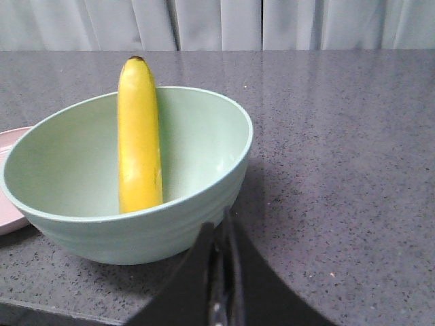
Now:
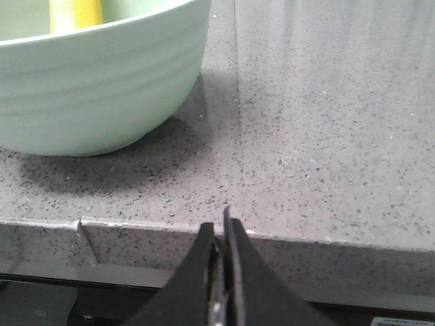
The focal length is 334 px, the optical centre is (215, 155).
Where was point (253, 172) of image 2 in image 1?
hidden
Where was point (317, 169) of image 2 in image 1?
[336, 285]
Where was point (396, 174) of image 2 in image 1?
[401, 296]
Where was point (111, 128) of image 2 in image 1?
[172, 250]
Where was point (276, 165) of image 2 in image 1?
[302, 277]
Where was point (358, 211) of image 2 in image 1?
out of view
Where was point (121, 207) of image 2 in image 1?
hidden
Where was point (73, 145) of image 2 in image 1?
[141, 262]
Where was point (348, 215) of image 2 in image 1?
out of view
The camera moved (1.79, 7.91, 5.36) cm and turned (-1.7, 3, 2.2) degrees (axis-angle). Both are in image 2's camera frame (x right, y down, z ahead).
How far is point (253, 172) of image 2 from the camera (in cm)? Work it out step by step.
In image 1: hidden, so can't triangulate
Estimated depth ≈ 21.3 cm
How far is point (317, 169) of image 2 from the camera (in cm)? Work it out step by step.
In image 1: (336, 285)
Lens distortion: small
Without the rotation = (336, 285) rotated by (1.7, -3, -2.2) degrees = (320, 267)
Disparity in y = 267 − 169 = 98 px
Pixels from centre = 267 − 155 = 112 px
Depth = (focal length × move down − pixels from centre × move ahead) ÷ disparity = (334 × 7.91 − 112 × 5.36) ÷ 98 = (2641.94 − 600.32) ÷ 98 = 2041.62 ÷ 98 = 20.8 cm
